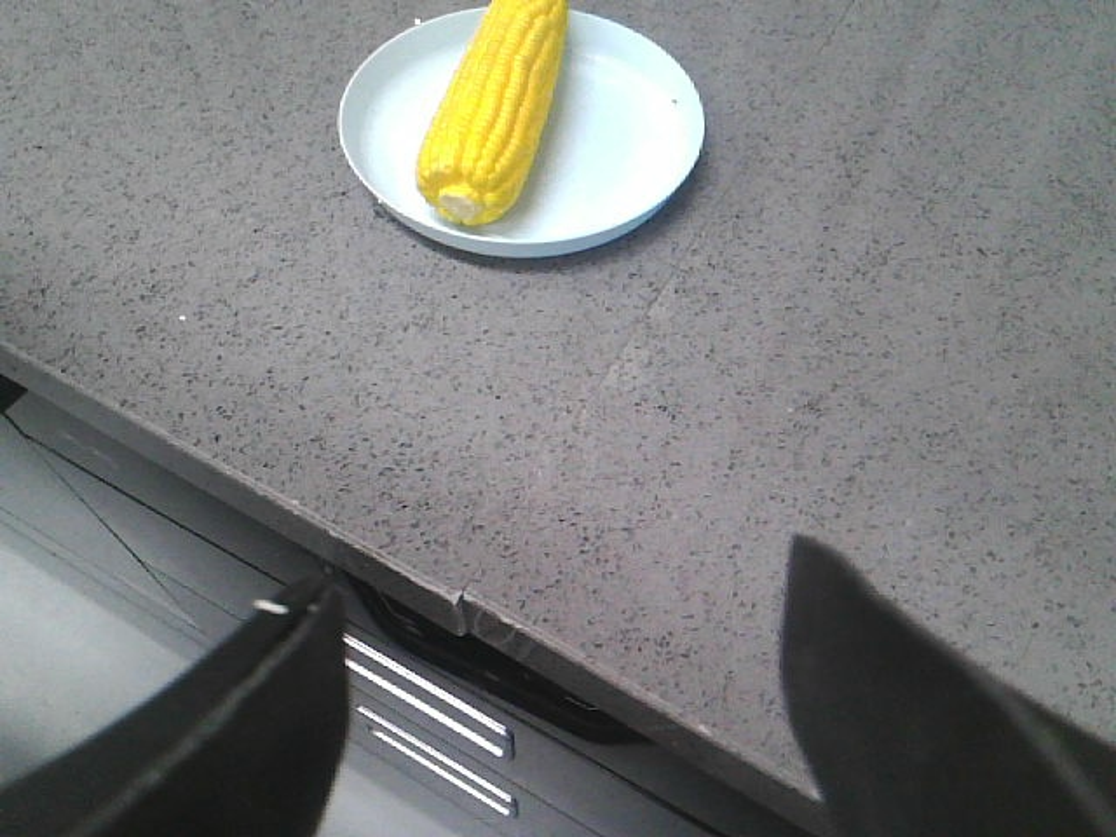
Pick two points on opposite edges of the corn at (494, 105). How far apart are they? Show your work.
Actual size ≈ 4.9 cm
Edge pixels: (447, 87), (545, 126)
Size in pixels = √((545 - 447)² + (126 - 87)²) = 105 px
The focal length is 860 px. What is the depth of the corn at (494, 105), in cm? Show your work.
Distance from the camera = focal length × actual size / size in pixels = 860 × 4.9 / 105 = 40.1 cm
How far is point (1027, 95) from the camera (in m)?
0.492
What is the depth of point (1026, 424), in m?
0.365
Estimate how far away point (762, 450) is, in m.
0.354
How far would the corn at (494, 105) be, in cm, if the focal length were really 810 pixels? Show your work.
Distance from the camera = focal length × actual size / size in pixels = 810 × 4.9 / 105 = 37.8 cm
